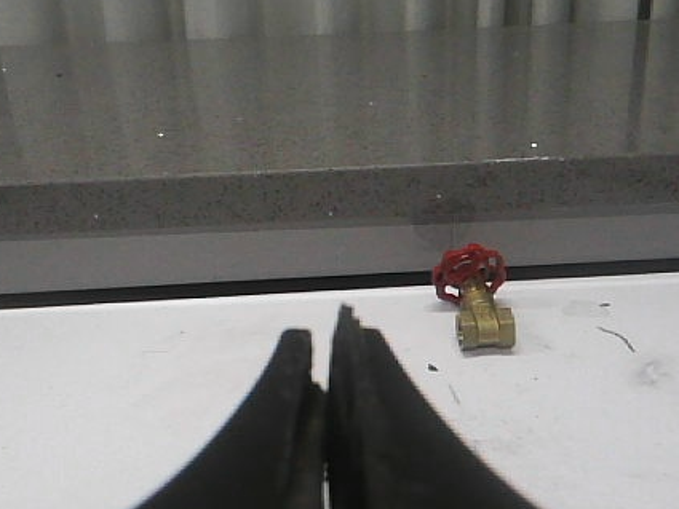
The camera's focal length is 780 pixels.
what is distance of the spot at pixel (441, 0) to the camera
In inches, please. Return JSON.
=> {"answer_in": 46.4}
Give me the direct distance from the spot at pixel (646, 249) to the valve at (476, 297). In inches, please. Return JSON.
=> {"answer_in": 6.4}
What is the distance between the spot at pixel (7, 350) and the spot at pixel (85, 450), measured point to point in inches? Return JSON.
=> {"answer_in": 5.4}
